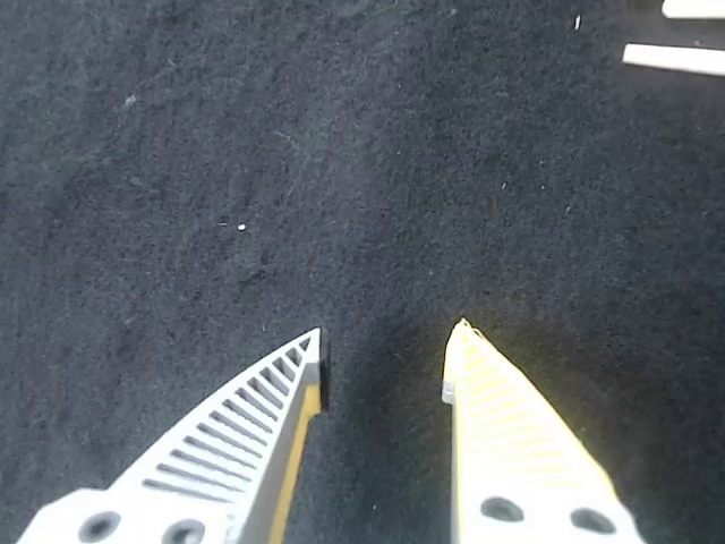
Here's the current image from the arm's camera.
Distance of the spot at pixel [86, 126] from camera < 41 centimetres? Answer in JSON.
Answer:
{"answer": true}
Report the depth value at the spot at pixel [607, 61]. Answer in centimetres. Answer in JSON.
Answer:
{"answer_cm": 14.2}
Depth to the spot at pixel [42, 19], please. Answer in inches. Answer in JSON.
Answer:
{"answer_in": 7.5}
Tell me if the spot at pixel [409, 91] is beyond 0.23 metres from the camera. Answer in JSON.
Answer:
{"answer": false}
